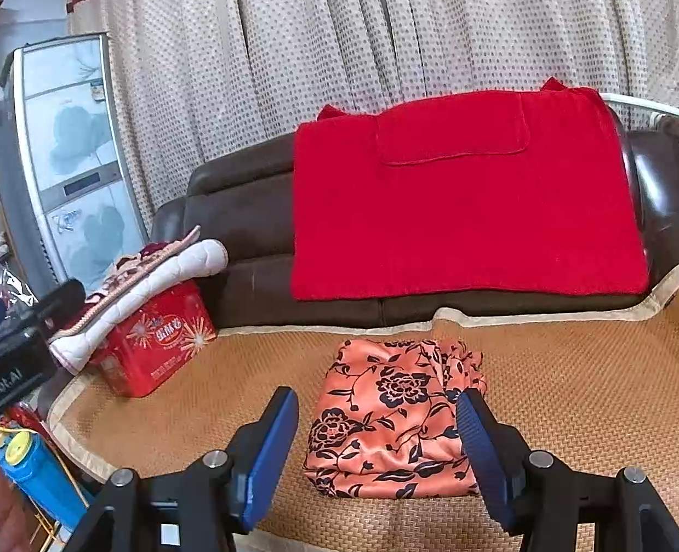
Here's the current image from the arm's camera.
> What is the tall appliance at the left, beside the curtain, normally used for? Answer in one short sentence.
It looks like a refrigerator, which is used for keeping food cold.
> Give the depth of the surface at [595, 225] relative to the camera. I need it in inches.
approx. 23.6 inches
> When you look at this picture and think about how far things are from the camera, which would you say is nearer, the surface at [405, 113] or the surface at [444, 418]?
the surface at [444, 418]
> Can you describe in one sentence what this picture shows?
Two black gripper jaws with blue pads reach toward a folded, flower-patterned cloth on a woven mat, with a dark sofa, a fridge and patterned curtains behind.
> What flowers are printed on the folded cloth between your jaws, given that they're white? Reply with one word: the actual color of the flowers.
Black
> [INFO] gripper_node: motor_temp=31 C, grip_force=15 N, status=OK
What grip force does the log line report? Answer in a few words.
15 N
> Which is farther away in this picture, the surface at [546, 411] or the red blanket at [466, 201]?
the red blanket at [466, 201]
